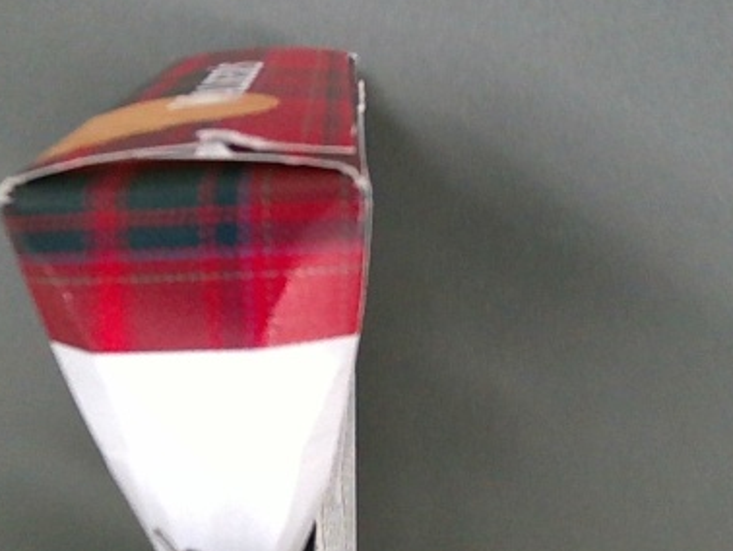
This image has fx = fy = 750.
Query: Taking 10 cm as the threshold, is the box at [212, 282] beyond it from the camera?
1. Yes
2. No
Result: 2
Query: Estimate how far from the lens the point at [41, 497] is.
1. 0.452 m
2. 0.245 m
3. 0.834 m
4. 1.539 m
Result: 2
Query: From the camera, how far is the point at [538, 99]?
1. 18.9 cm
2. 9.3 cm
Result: 1
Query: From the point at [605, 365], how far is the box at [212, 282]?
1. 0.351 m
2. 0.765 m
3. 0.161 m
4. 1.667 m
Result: 3
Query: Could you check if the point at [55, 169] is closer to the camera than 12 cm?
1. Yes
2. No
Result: 1
